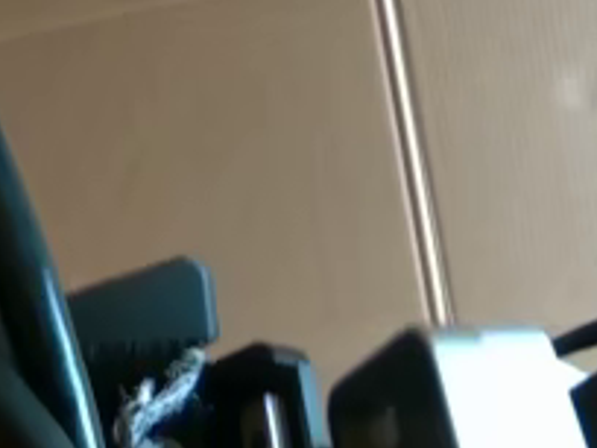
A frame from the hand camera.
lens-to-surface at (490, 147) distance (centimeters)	94.3
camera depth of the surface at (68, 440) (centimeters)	7.2
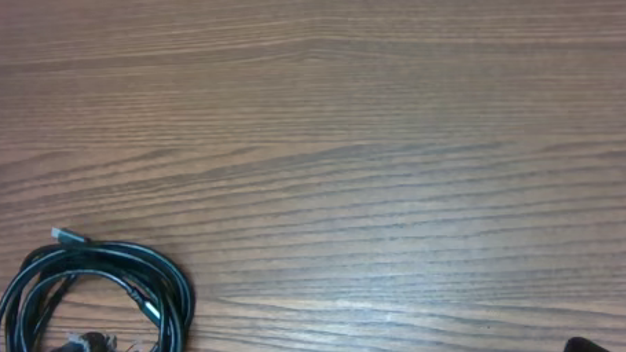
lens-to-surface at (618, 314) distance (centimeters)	27.5
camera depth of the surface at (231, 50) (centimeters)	40.7
